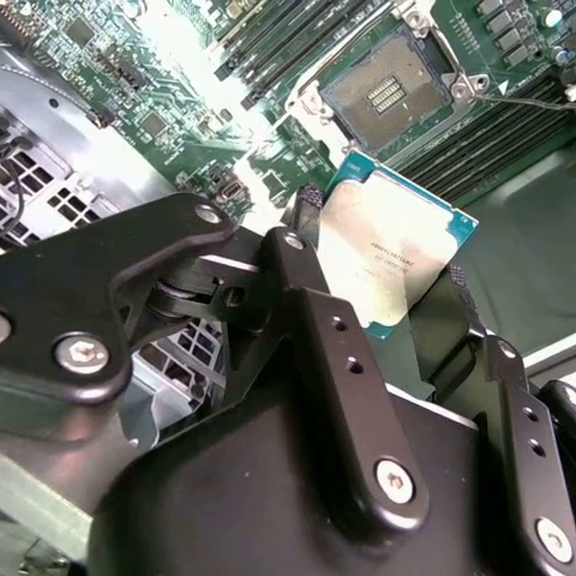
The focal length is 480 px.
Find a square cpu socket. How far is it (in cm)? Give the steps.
Pixel: (391, 89)
Edge pixels: (344, 125), (429, 61)
Size in pixels = √((429 - 344)² + (125 - 61)²) = 106 px
Physical size ≈ 5.8 cm
Distance = focal length × physical size / size in pixels = 480 × 5.8 / 106 = 26.3 cm
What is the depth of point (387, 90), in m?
0.270
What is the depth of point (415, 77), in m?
0.266
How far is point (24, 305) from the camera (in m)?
0.067
